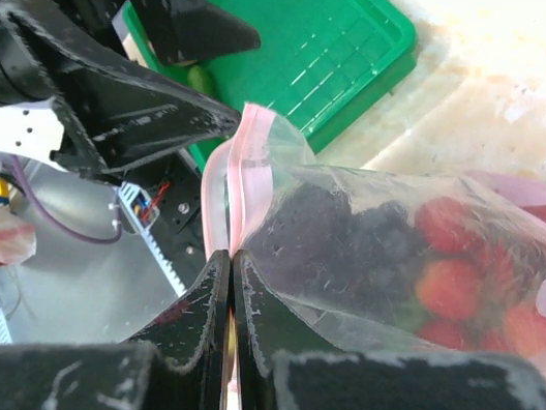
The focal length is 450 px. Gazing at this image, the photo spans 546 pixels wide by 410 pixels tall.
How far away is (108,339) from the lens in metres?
0.61

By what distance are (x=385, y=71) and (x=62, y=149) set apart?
34.1 cm

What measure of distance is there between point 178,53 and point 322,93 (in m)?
0.21

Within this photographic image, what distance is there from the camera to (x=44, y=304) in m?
0.71

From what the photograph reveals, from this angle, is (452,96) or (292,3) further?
(292,3)

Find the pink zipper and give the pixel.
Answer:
(249, 167)

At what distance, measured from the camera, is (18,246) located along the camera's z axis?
0.73 meters

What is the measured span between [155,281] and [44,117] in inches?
9.54

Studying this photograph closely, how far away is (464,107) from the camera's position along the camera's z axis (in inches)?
15.93

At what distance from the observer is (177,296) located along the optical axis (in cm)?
55.2

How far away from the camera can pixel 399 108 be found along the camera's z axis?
1.435 ft

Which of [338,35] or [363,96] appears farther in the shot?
[338,35]

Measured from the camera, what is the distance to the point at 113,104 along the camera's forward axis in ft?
0.74

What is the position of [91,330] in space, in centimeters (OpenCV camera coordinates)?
(-26.3, 18.2, 63.4)

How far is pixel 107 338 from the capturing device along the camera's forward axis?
0.61 metres

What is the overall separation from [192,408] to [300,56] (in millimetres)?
500

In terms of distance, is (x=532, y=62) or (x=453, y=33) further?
(x=453, y=33)

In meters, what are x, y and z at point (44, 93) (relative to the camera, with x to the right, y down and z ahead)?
(-0.138, -0.067, 0.261)
